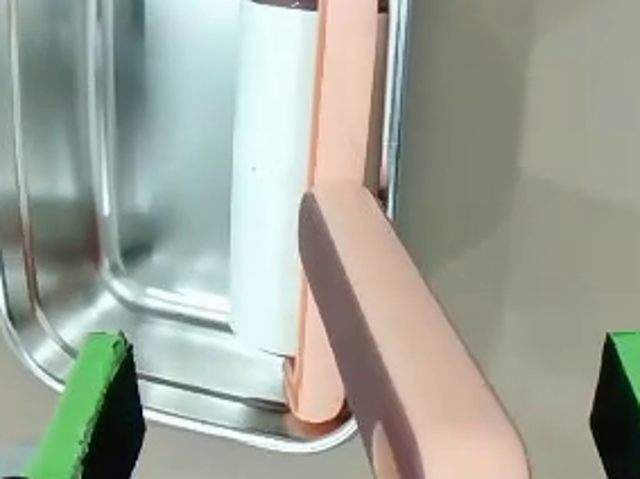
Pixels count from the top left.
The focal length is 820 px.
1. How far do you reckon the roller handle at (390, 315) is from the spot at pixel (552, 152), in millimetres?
125 mm.
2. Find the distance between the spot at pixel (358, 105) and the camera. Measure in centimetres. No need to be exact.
19 cm.
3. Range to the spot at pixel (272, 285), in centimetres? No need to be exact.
23 cm.
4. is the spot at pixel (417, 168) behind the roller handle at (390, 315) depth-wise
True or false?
True.
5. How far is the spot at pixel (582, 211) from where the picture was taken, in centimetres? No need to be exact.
24 cm.
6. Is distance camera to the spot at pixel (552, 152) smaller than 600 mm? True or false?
True.
